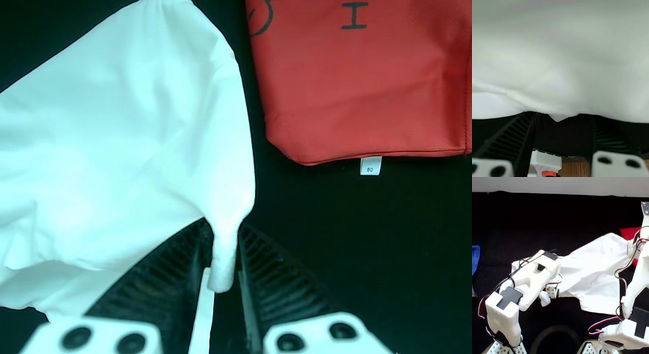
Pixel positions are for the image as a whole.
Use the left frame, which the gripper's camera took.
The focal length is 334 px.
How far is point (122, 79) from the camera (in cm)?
20.6
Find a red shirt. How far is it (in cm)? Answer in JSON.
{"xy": [354, 81], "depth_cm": 21.7}
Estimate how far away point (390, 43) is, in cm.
21.6
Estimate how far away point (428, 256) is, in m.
0.26
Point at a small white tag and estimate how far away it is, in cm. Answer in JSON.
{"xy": [368, 164], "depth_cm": 24.7}
